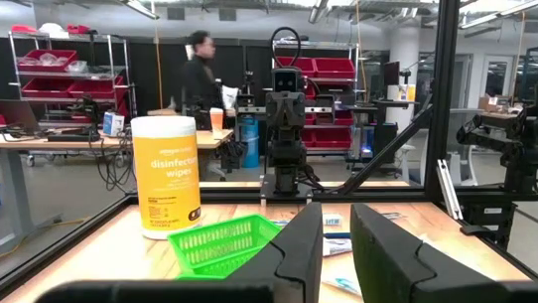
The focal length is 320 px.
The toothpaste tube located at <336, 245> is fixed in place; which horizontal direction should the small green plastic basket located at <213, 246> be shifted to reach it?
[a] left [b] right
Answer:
b
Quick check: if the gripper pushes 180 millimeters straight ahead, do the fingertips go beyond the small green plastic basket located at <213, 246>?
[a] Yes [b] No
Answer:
b
